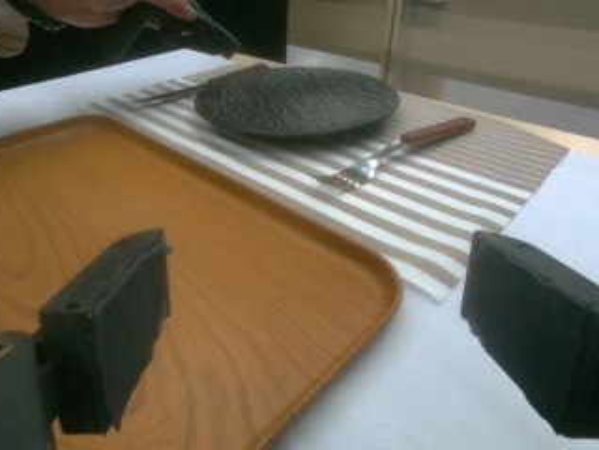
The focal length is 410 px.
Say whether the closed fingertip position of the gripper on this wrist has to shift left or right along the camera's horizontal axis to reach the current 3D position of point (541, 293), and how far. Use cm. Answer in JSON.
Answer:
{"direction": "right", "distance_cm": 4.1}

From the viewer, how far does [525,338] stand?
0.080 m

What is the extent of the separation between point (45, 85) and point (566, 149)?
60.3 centimetres

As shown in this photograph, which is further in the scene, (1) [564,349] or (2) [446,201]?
(2) [446,201]

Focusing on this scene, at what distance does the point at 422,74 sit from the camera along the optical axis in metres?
1.756

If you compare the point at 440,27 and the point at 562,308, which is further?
the point at 440,27

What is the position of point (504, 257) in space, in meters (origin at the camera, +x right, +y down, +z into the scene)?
(0.041, 0.007, 0.085)

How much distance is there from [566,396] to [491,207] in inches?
9.79

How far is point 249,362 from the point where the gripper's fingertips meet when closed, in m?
0.096

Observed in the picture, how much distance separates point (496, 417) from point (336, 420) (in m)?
0.067

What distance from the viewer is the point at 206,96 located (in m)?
0.428

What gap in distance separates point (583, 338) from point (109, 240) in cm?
25.0

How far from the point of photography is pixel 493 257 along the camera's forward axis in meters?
0.088

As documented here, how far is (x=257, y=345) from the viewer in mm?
193

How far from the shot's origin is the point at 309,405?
16.8 centimetres

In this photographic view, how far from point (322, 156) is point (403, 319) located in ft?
0.605

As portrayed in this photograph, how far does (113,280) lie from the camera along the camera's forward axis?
71mm

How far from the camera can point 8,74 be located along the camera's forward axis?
66.5cm

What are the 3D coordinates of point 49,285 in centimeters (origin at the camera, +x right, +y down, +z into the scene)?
(-14.0, 3.4, 21.9)

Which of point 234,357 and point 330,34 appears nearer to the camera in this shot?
point 234,357

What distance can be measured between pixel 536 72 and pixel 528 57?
5.8 cm

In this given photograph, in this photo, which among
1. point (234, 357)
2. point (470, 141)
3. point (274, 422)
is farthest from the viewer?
point (470, 141)

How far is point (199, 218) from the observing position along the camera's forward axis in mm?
275

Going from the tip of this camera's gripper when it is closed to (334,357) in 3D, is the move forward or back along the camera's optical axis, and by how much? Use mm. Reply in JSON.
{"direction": "forward", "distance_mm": 77}

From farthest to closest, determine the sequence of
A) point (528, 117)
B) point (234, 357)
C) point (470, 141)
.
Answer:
point (528, 117)
point (470, 141)
point (234, 357)

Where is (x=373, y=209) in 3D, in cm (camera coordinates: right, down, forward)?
(5.2, -1.1, 29.4)

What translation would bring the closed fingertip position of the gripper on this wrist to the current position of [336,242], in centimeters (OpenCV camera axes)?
(1.9, 0.4, 13.4)
